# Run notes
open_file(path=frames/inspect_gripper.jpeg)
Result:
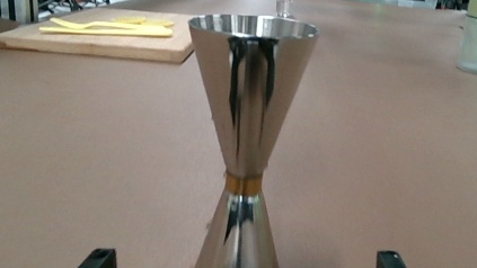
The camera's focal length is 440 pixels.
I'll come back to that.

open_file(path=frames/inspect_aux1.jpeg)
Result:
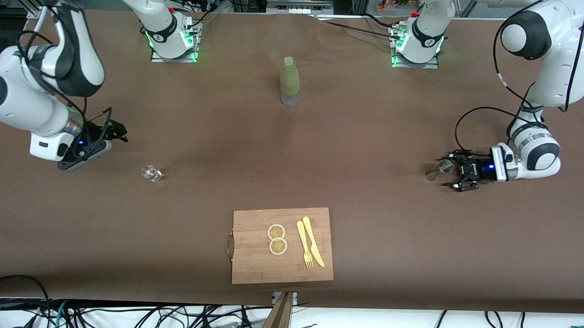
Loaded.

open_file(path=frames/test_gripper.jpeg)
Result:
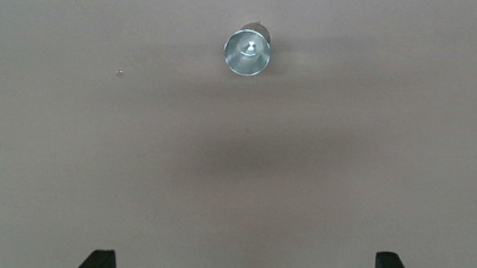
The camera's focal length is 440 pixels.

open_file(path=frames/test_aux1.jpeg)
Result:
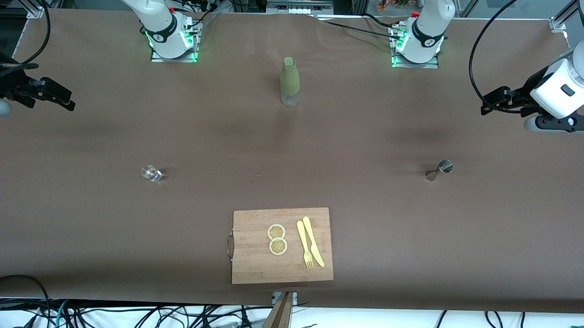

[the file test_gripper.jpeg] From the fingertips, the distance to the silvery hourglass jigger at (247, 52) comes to 319 millimetres.
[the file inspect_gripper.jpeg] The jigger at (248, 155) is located 39 millimetres from the end effector's fingertips.
